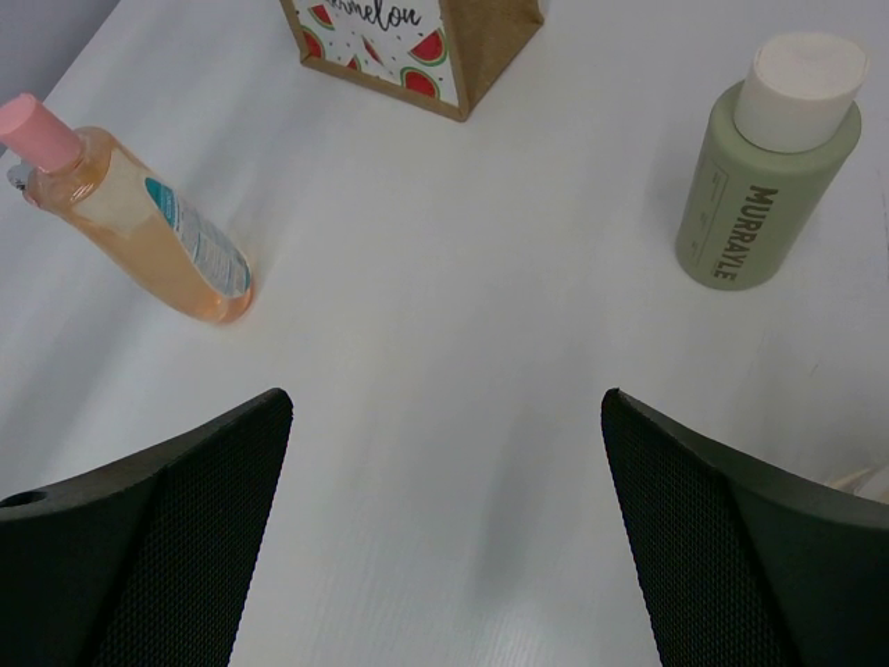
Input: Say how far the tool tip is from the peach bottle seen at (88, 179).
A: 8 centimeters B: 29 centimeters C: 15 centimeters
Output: B
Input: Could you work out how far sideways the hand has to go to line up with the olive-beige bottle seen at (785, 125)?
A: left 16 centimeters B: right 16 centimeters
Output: B
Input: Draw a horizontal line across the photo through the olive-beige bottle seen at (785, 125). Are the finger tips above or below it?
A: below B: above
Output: A
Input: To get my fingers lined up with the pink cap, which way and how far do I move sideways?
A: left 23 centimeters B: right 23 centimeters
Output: A
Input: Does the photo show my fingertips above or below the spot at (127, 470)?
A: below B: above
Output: B
